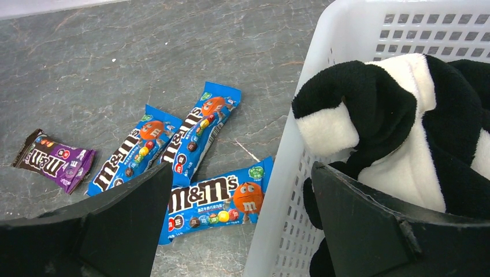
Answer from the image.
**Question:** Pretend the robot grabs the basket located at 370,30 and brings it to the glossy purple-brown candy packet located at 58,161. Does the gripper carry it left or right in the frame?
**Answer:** left

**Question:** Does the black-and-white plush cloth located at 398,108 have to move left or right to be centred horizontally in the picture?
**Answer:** left

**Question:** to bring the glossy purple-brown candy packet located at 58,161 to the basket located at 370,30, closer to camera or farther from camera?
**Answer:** closer

